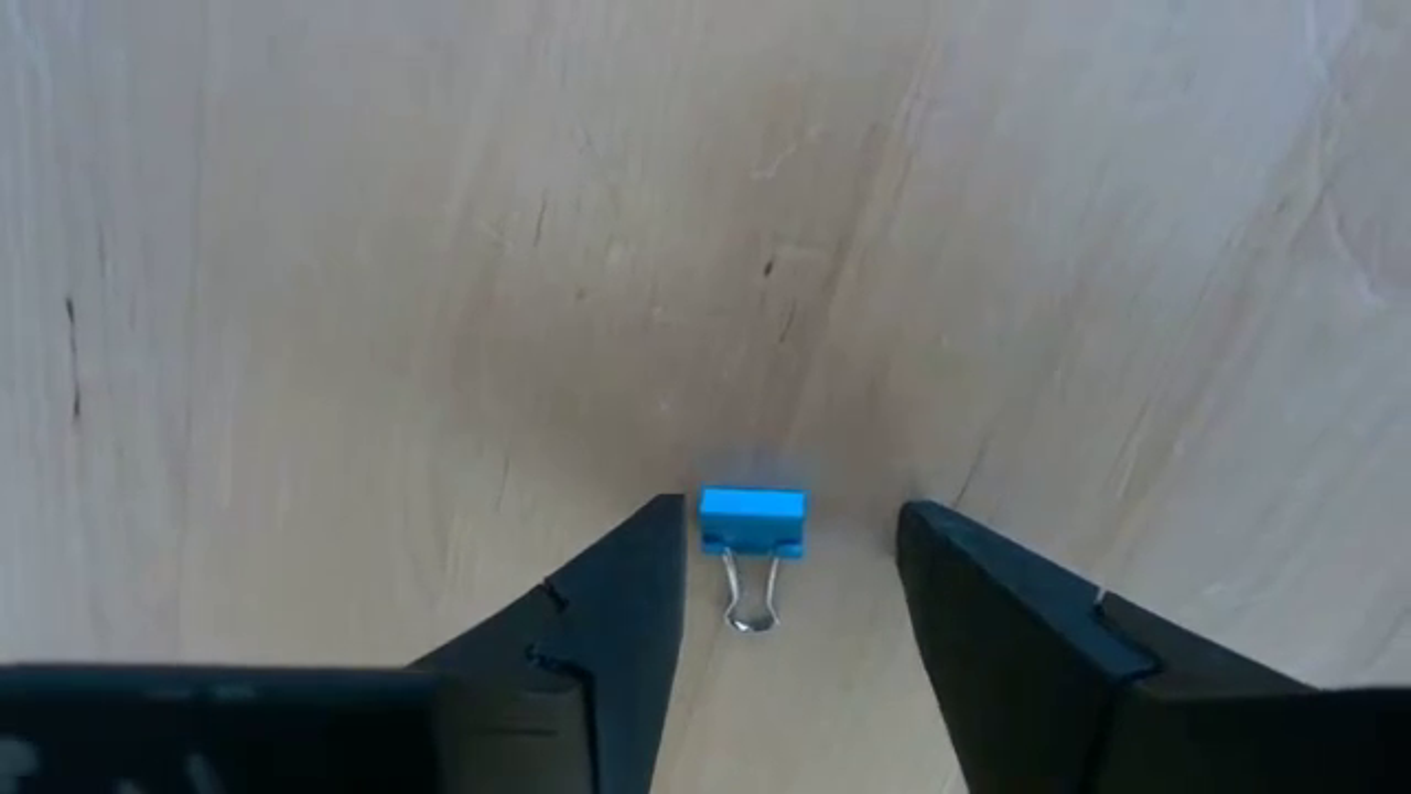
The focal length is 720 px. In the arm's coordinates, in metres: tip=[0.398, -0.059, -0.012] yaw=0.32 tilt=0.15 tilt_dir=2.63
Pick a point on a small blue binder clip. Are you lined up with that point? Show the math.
Small blue binder clip: pixel (755, 526)
Spot straight below the gripper: (777, 528)
Offset right in the picture ~ -0.003 m
Offset up in the picture ~ 0.004 m
Picture right, in the arm's axes = (cos(yaw), sin(yaw)) = (cos(0.32), sin(0.32)) = (0.949, 0.315)
Picture up, in the arm's axes = (-sin(yaw), cos(yaw)) = (-0.315, 0.949)
Move = offset right * picture right + offset up * picture up = -0.003 * (0.949, 0.315) + 0.004 * (-0.315, 0.949) = (-0.004, 0.003) m
Goal = tip + move = (0.398, -0.059) + (-0.004, 0.003) = (0.394, -0.056) m
Distance to move = sqrt((-0.004)**2 + 0.003**2) = 0.005 m
Lined up (within 0.02 m)? 0.005 < 0.02, so yes
